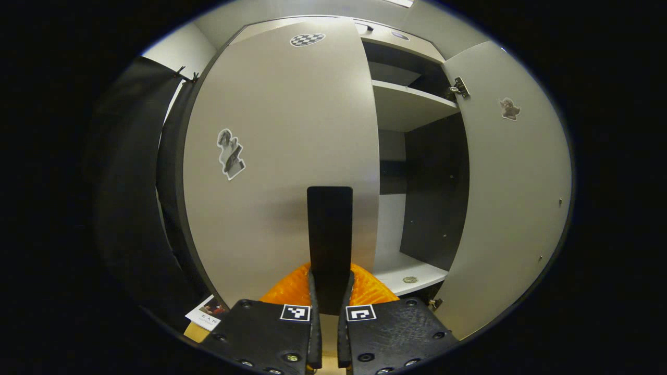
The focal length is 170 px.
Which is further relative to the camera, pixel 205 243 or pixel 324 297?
pixel 205 243

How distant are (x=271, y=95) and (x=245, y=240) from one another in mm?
194

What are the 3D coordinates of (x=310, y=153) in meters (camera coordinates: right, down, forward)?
(-0.021, -0.044, 0.171)

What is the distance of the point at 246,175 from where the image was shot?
0.526ft

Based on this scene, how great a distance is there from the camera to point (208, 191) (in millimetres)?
152

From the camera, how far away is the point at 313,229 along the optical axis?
0.11 metres

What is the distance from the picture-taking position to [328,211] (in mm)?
112

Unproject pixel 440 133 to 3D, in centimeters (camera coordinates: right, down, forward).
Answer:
(25.2, -15.0, 30.4)

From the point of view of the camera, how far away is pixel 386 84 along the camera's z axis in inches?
8.03

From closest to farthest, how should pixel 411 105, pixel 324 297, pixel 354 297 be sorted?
pixel 354 297 → pixel 324 297 → pixel 411 105

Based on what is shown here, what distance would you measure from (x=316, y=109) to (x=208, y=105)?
0.14 meters

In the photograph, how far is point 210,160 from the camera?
14.9 centimetres

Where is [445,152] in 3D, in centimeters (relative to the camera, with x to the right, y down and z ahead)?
(25.2, -9.4, 29.7)

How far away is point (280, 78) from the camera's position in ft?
0.51

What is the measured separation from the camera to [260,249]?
17.1 cm

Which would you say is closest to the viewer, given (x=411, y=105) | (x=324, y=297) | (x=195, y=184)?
(x=324, y=297)

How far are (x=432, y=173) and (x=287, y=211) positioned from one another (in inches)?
13.87

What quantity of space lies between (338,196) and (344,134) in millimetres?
100

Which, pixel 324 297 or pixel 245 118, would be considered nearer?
pixel 324 297

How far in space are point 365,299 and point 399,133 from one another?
20.34 inches

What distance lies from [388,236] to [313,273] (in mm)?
452

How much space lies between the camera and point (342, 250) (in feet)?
0.36

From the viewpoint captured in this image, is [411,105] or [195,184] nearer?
[195,184]
